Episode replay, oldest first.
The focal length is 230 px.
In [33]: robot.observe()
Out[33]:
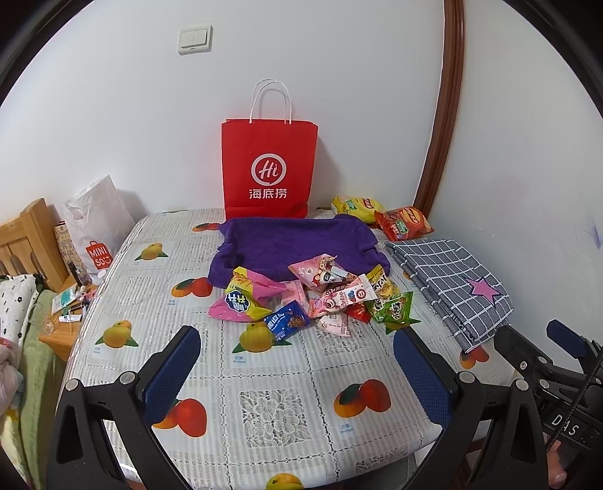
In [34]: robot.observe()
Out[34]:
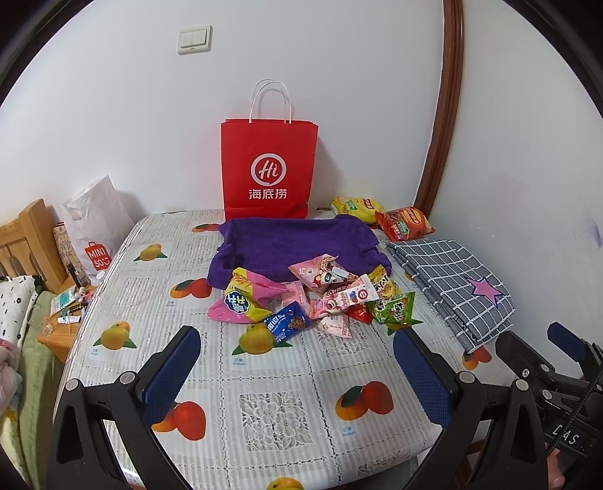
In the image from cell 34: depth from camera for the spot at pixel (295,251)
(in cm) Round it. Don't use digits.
fifty-two centimetres
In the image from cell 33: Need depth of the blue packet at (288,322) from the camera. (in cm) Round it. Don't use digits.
thirty-four centimetres
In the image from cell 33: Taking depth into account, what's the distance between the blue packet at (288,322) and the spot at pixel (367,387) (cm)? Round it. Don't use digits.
fifteen centimetres
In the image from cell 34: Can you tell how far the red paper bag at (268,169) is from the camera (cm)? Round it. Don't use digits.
fifty-two centimetres
